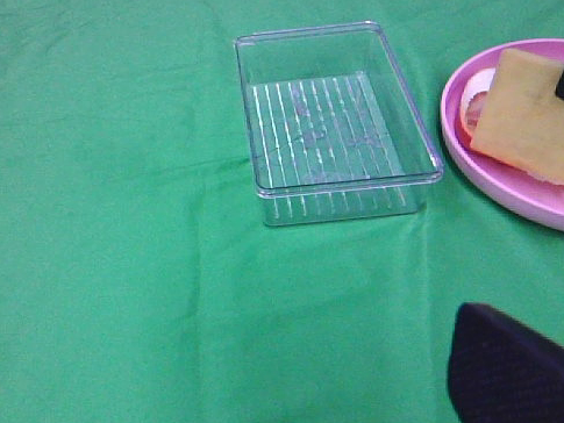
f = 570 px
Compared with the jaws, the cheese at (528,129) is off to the right.
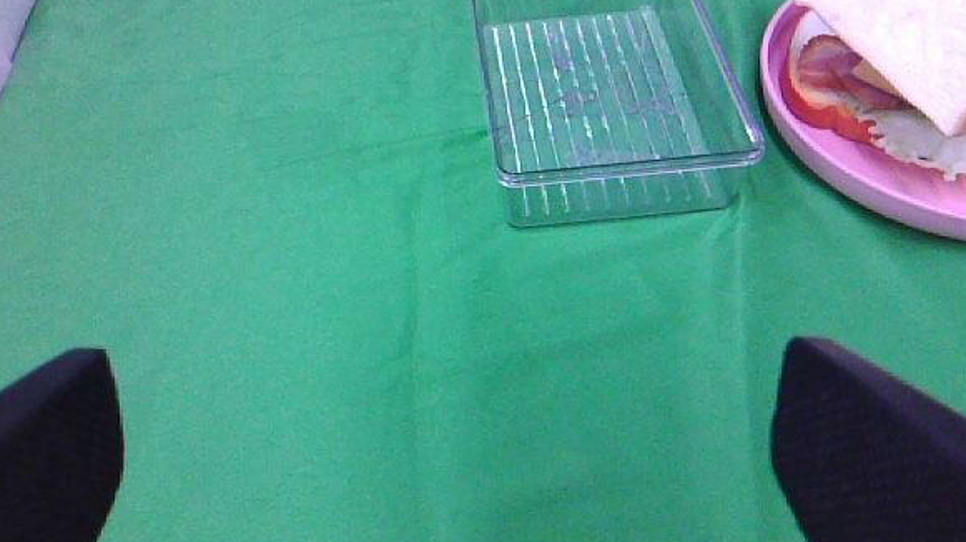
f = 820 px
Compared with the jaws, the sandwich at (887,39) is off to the right.
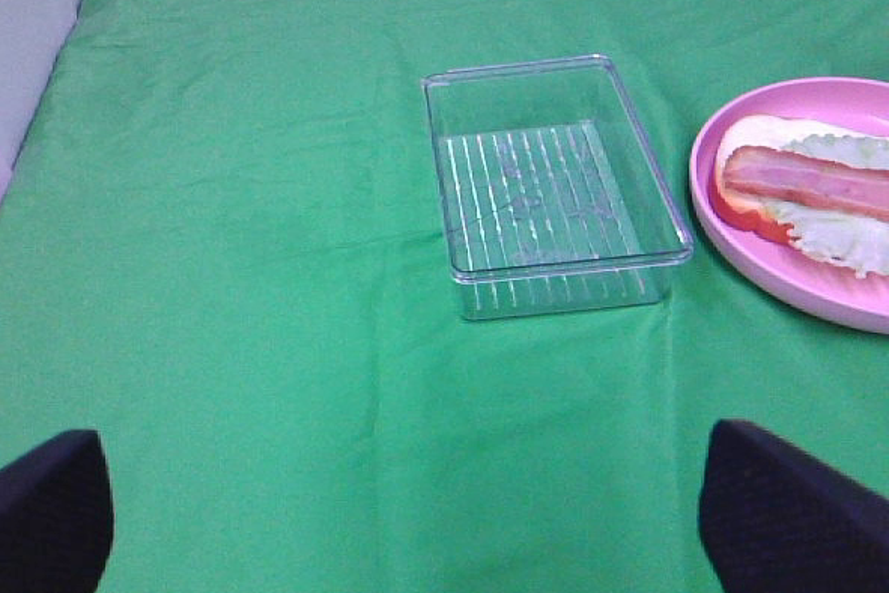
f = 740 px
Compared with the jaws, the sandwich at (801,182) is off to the right.
